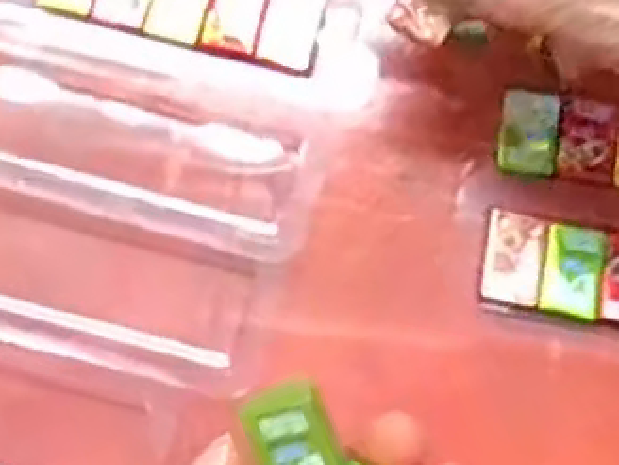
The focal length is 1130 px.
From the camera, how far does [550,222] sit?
1.060 feet

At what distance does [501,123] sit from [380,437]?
0.374ft

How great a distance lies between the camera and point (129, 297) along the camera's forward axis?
1.072 feet

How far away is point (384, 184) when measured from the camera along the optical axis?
32.9cm

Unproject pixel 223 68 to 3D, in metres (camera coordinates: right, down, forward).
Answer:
(-0.026, -0.049, 0.338)

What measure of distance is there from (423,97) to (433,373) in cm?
8.1

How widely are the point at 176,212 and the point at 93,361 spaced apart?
47mm

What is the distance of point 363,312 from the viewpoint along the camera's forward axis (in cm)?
31.9

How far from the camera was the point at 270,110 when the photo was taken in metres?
0.336

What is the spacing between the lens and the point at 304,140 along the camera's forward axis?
33.3cm

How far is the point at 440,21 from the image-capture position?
29.2cm

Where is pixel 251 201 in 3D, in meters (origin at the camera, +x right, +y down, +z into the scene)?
(-0.016, -0.010, 0.330)

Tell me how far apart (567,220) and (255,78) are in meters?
0.101

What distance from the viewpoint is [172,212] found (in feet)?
1.079

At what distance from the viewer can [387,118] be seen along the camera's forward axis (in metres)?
0.334

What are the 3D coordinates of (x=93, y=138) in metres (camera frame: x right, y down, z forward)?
(-0.064, -0.028, 0.337)

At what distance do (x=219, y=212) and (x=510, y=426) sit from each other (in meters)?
0.101
